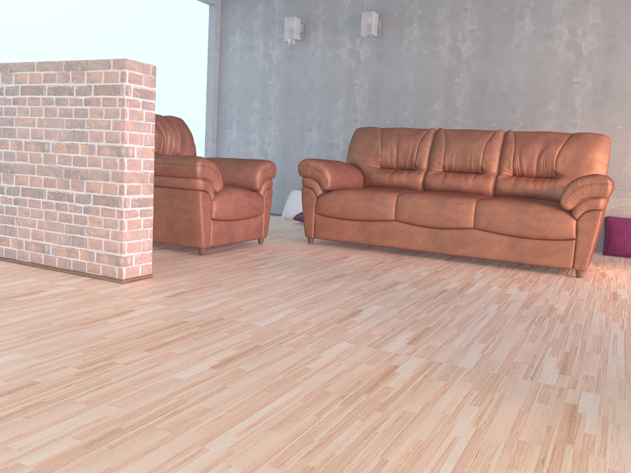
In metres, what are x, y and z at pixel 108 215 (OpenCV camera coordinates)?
(-1.00, -0.10, 2.87)

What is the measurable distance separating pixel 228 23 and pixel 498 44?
10.1 ft

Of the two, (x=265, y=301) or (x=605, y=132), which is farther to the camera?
(x=605, y=132)

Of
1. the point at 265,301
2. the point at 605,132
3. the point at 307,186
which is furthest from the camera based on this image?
the point at 605,132

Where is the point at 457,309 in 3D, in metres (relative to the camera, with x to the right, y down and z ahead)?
(0.65, 0.33, 2.71)

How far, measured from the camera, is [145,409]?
1481 mm

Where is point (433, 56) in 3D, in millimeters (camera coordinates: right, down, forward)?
(1141, -1750, 5729)

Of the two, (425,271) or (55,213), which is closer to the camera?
(55,213)

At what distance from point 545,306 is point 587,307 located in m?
0.23

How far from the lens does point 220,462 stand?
49.0 inches

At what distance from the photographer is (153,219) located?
12.7 ft

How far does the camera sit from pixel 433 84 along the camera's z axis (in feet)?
18.9

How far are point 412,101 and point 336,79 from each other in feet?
2.92

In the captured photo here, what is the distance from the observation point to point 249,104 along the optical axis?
22.1 ft

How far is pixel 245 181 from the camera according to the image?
4.25 meters

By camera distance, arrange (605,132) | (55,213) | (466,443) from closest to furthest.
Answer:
(466,443)
(55,213)
(605,132)

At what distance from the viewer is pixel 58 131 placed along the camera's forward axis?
9.77ft

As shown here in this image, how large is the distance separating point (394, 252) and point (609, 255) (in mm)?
1900

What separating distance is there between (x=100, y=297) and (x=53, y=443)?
134cm

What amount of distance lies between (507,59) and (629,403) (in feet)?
14.3

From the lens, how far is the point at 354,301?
9.01 ft

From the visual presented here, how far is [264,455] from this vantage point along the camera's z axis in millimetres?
1283

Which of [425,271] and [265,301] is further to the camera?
[425,271]
